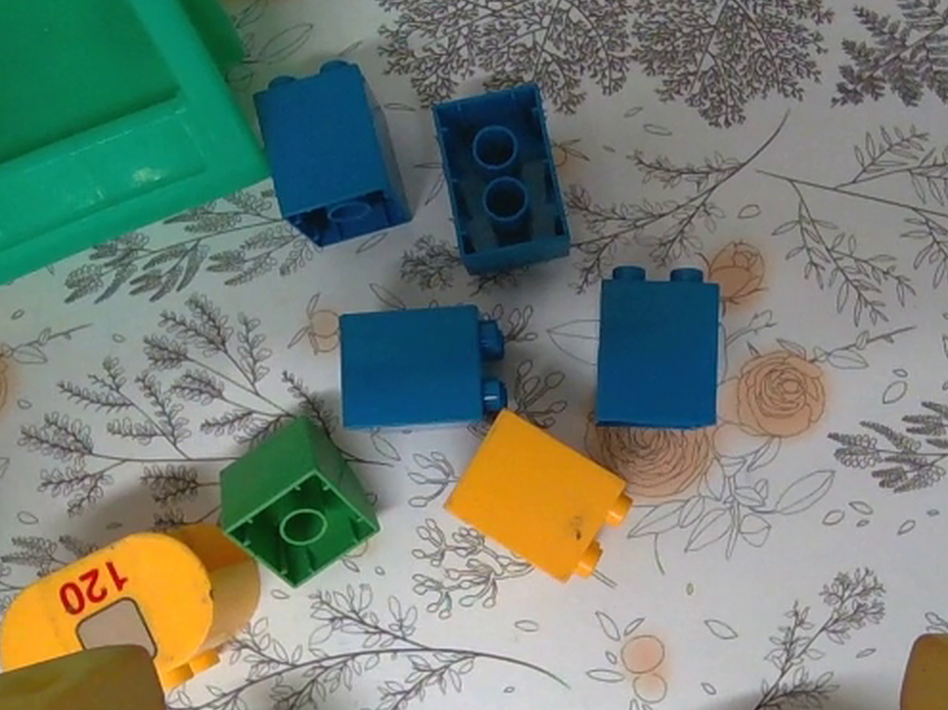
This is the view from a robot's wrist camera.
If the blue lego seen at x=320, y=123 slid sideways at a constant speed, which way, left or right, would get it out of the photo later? Right.
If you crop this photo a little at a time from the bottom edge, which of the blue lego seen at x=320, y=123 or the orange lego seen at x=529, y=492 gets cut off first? The orange lego.
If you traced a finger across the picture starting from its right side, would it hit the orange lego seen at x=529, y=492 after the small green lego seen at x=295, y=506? No.
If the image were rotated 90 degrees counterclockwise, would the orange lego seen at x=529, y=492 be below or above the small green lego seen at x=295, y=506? Above.
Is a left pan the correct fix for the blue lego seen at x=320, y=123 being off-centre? Yes.
